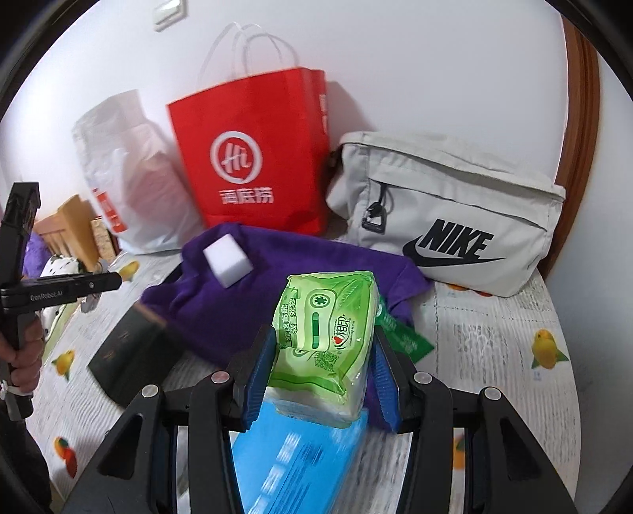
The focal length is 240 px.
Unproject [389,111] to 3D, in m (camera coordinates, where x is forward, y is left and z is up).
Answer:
(0.334, -0.112, 0.263)

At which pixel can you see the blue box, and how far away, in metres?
(301,466), 0.128 metres

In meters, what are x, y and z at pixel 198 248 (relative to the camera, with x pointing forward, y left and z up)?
(0.365, 0.203, 0.033)

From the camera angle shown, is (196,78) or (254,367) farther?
(196,78)

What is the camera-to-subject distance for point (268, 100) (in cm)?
25.4

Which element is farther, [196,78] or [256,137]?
[196,78]

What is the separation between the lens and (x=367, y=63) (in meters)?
0.283

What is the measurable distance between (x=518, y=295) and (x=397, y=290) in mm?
221

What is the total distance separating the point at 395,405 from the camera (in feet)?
0.224

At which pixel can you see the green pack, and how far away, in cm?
[324, 340], 11.0 cm

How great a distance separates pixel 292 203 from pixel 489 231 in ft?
0.913

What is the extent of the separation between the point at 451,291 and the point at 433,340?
3.57 inches

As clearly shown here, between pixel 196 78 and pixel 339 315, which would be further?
pixel 196 78

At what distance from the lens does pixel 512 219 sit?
23.5 cm

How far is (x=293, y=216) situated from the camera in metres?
0.371

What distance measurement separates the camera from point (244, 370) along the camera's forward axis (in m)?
0.078

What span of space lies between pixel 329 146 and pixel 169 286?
1.119ft

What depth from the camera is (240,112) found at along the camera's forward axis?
0.878ft

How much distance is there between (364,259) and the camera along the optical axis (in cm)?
32.8
